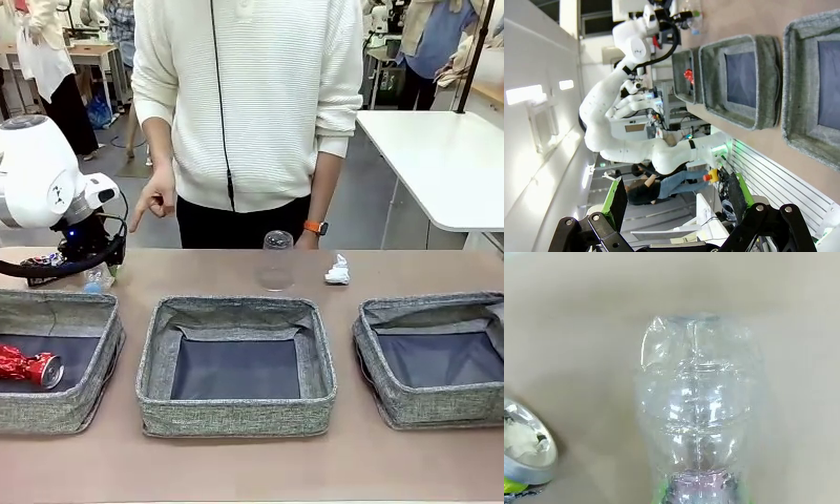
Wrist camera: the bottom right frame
1. I'd like to know how much farther pixel (x=778, y=308) is than pixel (x=529, y=452) from where the camera is. Measure in metres. Number only.
0.022
2. At what distance from the camera does pixel (x=829, y=444) appear? Measure in metres. Number only.
0.168
3. Measure how far pixel (x=829, y=444) and pixel (x=815, y=398) are from each other. Measure in metres. Number only.
0.028
